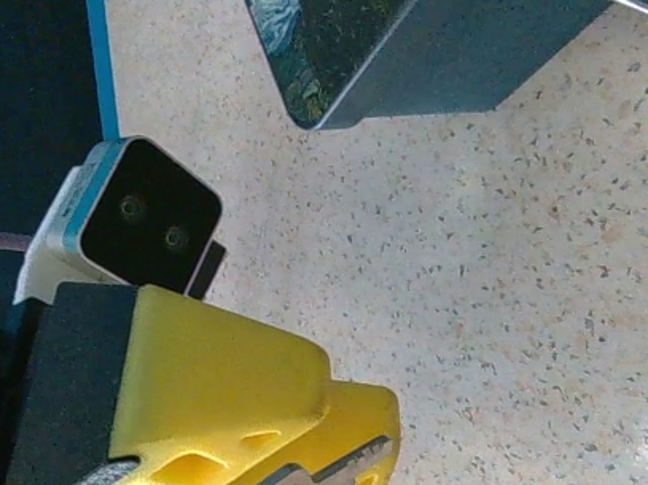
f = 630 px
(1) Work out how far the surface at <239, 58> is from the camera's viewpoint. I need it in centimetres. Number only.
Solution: 37.8
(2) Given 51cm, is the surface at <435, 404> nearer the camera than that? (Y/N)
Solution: Y
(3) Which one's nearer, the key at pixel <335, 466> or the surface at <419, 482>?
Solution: key at pixel <335, 466>
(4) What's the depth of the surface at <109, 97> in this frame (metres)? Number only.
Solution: 0.686
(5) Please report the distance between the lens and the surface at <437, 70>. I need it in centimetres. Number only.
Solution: 18.3
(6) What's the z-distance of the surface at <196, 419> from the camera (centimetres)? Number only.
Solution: 10.2
